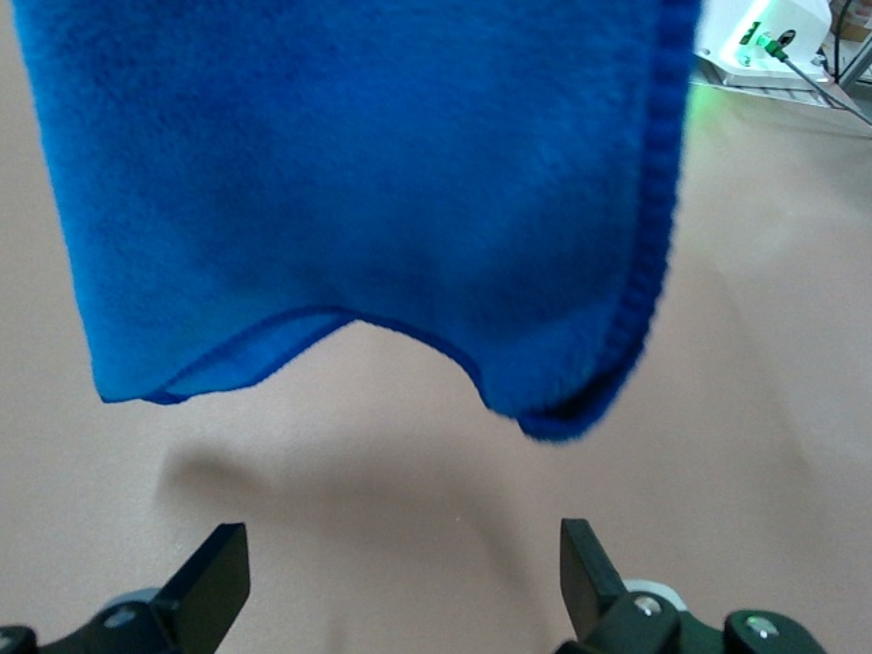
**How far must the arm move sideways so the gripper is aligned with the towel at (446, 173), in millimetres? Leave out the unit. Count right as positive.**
+12

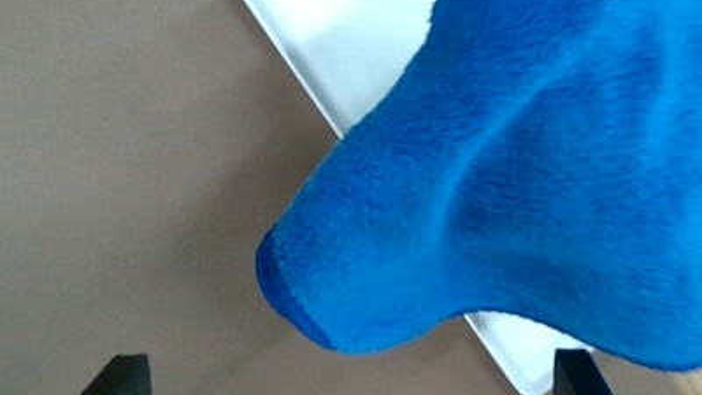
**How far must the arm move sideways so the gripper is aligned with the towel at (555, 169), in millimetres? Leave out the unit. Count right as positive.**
+46

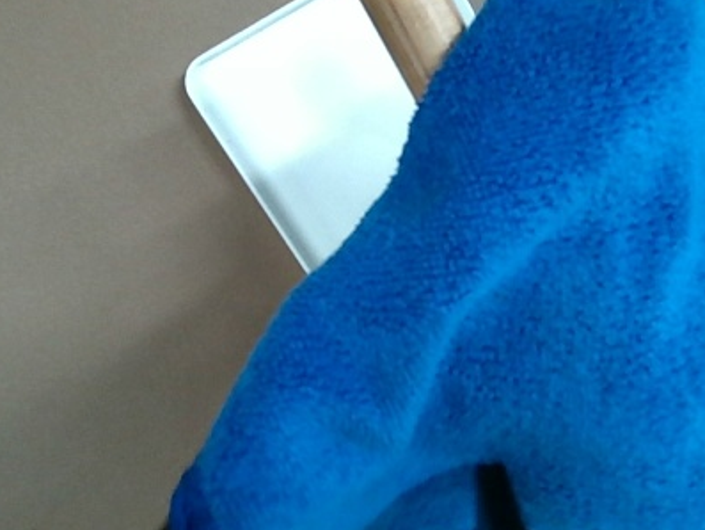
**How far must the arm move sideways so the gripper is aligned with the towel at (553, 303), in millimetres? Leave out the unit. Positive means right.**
+38

